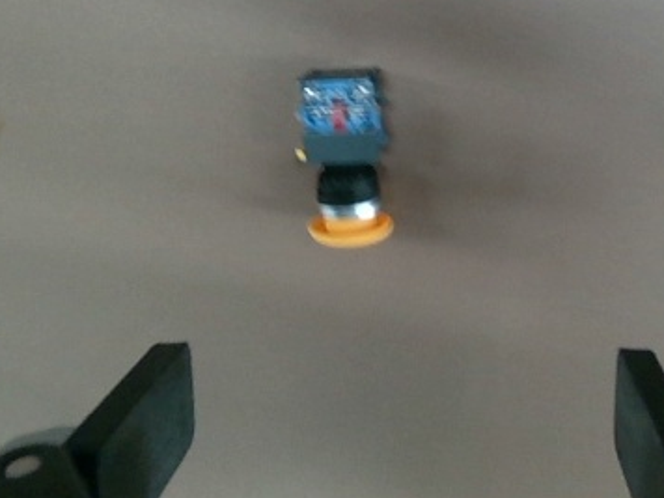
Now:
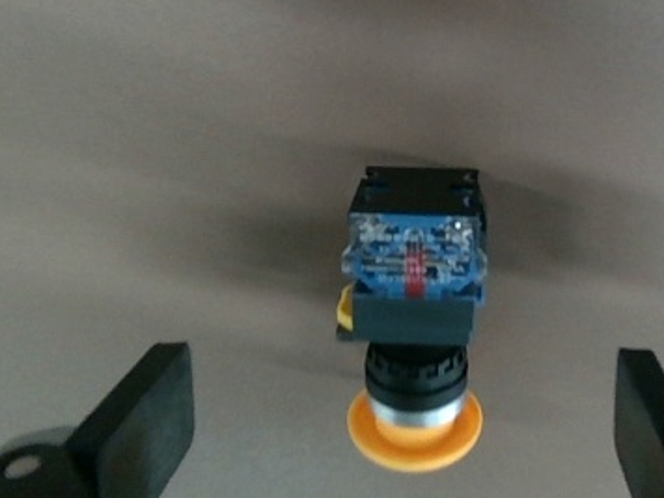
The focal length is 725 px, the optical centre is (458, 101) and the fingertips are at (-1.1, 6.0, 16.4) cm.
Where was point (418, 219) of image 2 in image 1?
[336, 82]
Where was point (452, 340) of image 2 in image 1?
[365, 160]
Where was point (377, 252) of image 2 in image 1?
[316, 107]
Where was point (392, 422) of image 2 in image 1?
[334, 218]
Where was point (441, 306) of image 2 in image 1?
[356, 139]
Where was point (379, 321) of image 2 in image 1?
[321, 151]
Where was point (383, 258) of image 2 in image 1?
[319, 110]
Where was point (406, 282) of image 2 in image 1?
[334, 124]
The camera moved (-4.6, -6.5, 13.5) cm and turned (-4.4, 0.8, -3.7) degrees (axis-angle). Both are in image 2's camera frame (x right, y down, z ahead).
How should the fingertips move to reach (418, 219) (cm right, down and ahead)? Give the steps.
Same point in image 1: (336, 82)
Lens distortion: small
Without the rotation = (336, 82) rotated by (4.4, -0.8, 3.7) degrees = (328, 18)
Parallax in y = 18 - 219 = -201 px
Pixels from centre = 18 - 101 = -83 px
Depth = (focal length · move down - pixels from centre · move ahead) / parallax = (725 · (-6.5) - (-83) · 13.5) / (-201) = (-4712.5 - (-1120.5)) / (-201) = -3592 / (-201) = 17.9 cm
Right of the camera = (x - centre x) · depth / focal length = (418 - 458) · 17.9 / 725 = -1.0 cm
Down from the camera = (y - centre y) · depth / focal length = (219 - 101) · 17.9 / 725 = 2.9 cm
Offset = (right, down, depth) - fingertips = (-1.0, 2.9, 17.9) - (-1.1, 6.0, 16.4) = (0.1, -3.1, 1.5) cm
Would the fingertips close on that exact spot? no
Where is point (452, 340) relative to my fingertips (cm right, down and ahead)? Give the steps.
Same point in image 1: (365, 160)
Lens distortion: small
Without the rotation = (365, 160) rotated by (4.4, -0.8, 3.7) degrees = (353, 98)
Parallax in y = 98 - 340 = -242 px
Pixels from centre = 98 - 101 = -3 px
Depth = (focal length · move down - pixels from centre · move ahead) / parallax = (725 · (-6.5) - (-3) · 13.5) / (-242) = (-4712.5 - (-40.5)) / (-242) = -4672 / (-242) = 19.3 cm
Right of the camera = (x - centre x) · depth / focal length = (452 - 458) · 19.3 / 725 = -0.2 cm
Down from the camera = (y - centre y) · depth / focal length = (340 - 101) · 19.3 / 725 = 6.4 cm
Offset = (right, down, depth) - fingertips = (-0.2, 6.4, 19.3) - (-1.1, 6.0, 16.4) = (0.9, 0.4, 2.9) cm
Would the fingertips close on that exact spot? no
